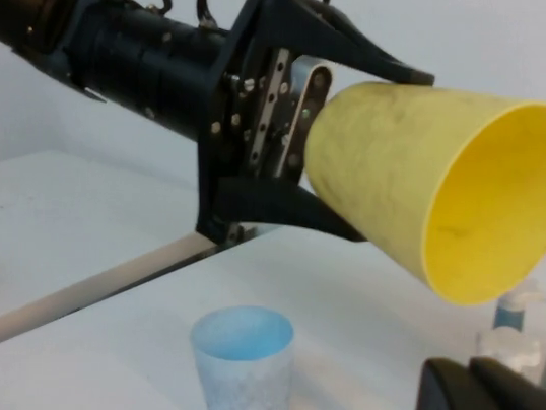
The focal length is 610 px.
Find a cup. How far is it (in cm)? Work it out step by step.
Position in the image: (404, 176)
Endpoints: (419, 278), (434, 89)
Apparent span = √((434 − 419)² + (278 − 89)²) = 190 px
Real span ≈ 6.8 cm
Distance from the camera = focal length × real span / apparent span = 610 × 6.8 / 190 = 21.8 cm
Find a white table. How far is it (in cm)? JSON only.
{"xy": [100, 379], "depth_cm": 55.0}
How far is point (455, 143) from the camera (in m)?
0.190
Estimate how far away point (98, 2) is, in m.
0.342
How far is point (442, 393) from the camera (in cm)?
10.1
